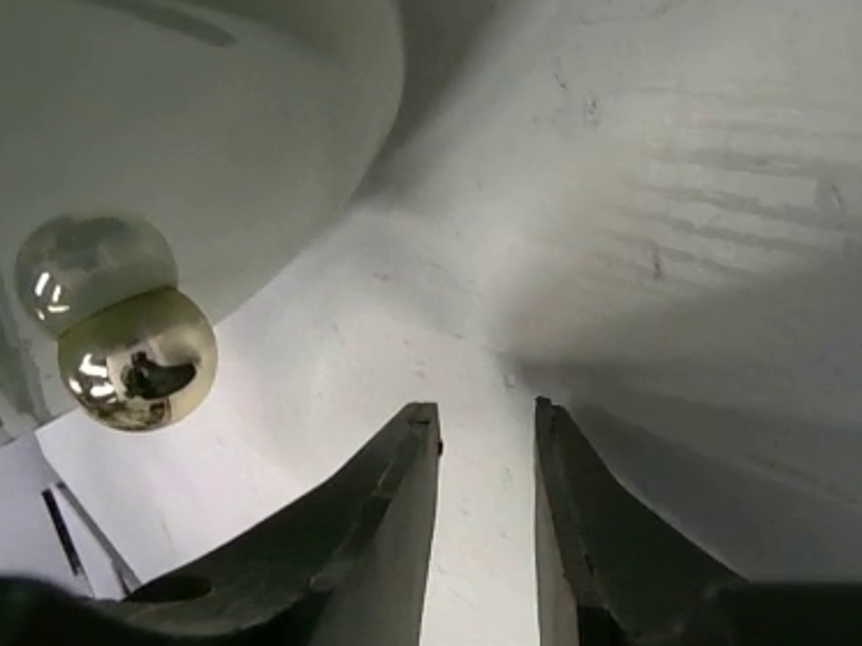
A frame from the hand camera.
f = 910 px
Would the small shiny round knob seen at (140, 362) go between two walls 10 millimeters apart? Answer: no
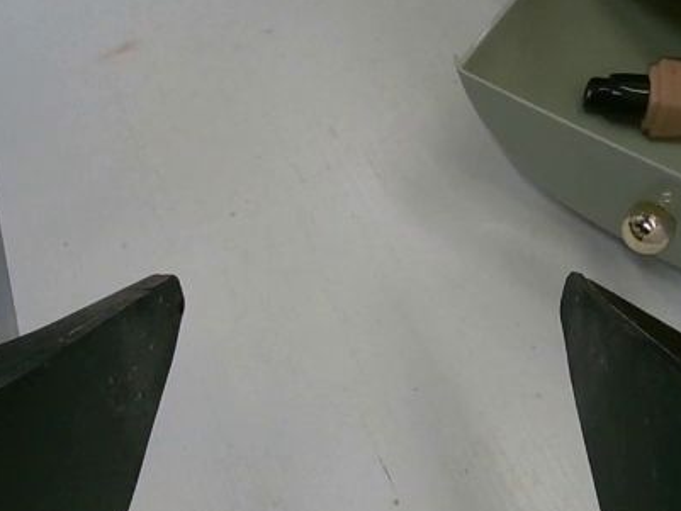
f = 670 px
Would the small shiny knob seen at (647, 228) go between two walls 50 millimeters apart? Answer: yes
